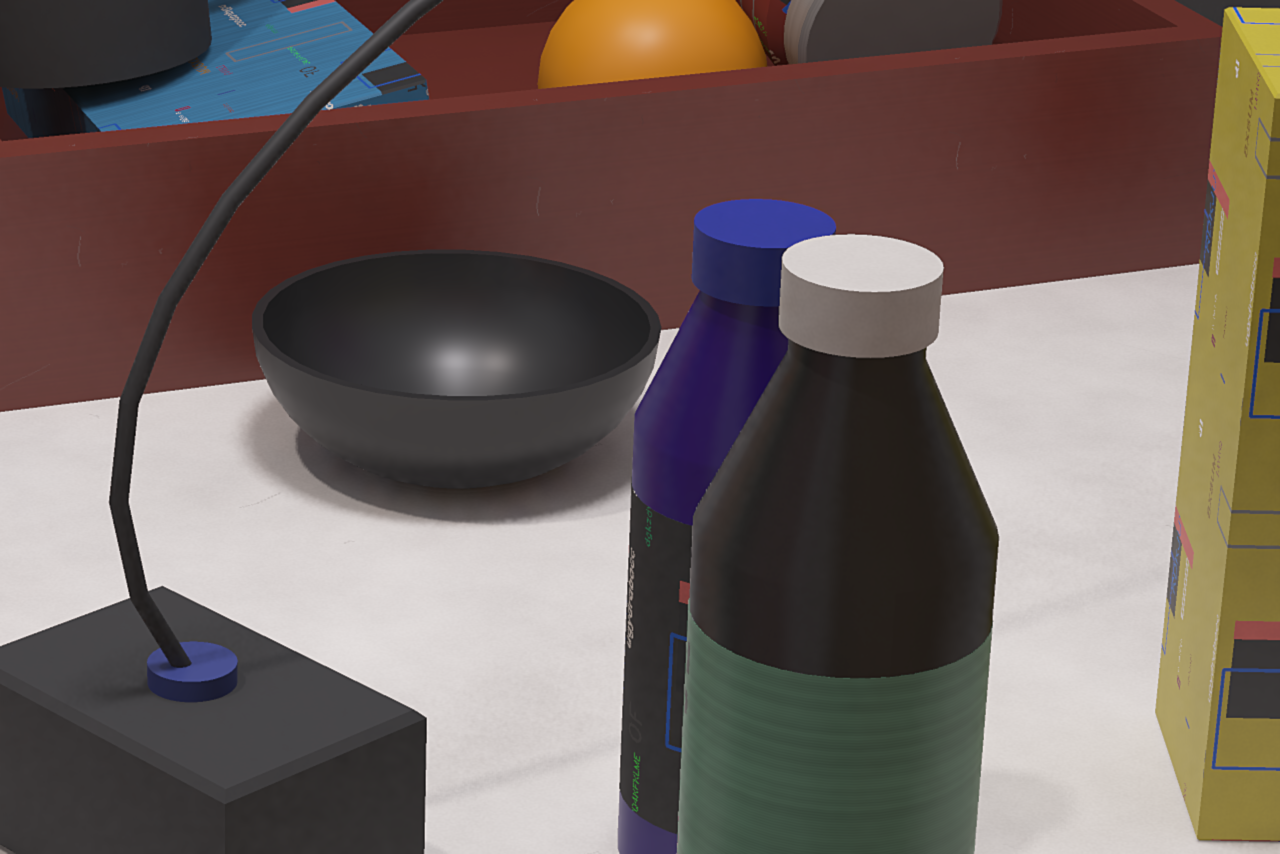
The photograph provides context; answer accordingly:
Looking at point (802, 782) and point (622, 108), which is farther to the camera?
point (622, 108)

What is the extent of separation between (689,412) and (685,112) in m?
0.336

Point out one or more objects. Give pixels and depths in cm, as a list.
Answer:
- bottle [841,585]: 73.6 cm

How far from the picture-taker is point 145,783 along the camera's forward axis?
2.753 feet

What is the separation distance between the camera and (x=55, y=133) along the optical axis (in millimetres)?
1273

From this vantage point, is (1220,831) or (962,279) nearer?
(1220,831)

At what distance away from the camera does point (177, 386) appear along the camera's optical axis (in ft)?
3.714

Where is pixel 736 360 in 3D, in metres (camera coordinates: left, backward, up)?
(-0.020, -0.836, 0.014)

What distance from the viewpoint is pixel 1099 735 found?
0.957 m

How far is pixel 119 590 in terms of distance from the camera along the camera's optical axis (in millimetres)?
1010

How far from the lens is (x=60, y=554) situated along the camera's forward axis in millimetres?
1029

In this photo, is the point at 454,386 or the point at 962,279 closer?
the point at 454,386

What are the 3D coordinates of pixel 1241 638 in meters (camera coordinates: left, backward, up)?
(-0.134, -0.890, -0.047)

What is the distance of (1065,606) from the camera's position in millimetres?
1023

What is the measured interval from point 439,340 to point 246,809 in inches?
12.76

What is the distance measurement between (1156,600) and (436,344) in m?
0.228

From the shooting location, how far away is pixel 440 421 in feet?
3.398

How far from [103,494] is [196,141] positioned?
108mm
